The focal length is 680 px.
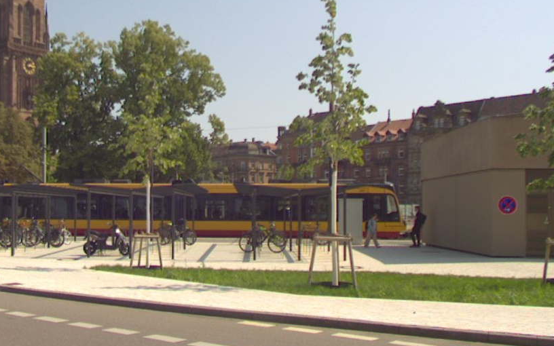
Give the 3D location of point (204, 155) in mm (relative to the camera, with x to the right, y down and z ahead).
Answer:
(-7625, -1749, 69733)

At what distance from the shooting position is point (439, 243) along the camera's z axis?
30.1 m

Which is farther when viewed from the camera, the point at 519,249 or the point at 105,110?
the point at 105,110

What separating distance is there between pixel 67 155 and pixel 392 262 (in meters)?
52.1

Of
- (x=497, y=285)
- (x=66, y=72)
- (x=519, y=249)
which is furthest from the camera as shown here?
(x=66, y=72)

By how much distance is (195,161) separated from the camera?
67.1 meters

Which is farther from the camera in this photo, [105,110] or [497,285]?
[105,110]

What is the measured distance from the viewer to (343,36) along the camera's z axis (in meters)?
14.8

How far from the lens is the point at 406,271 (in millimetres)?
21016

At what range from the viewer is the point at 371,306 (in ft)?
36.8

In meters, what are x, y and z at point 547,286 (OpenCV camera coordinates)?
(5.97, 2.51, 16.76)

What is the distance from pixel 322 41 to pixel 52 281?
7833 millimetres

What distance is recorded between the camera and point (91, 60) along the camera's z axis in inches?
2711

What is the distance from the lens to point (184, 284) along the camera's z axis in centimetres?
1509

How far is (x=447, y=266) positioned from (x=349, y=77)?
9.41 m

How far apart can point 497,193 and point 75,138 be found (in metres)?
55.0

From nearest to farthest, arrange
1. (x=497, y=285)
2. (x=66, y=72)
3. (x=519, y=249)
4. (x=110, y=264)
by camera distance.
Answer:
(x=497, y=285), (x=110, y=264), (x=519, y=249), (x=66, y=72)

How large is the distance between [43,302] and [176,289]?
3.12 m

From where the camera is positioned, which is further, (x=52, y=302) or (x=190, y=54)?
(x=190, y=54)

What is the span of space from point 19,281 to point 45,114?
177ft

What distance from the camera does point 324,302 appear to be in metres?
11.7

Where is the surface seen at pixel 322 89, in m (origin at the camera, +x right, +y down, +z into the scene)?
(0.88, -1.69, 14.66)

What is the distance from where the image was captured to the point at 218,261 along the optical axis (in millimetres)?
23890
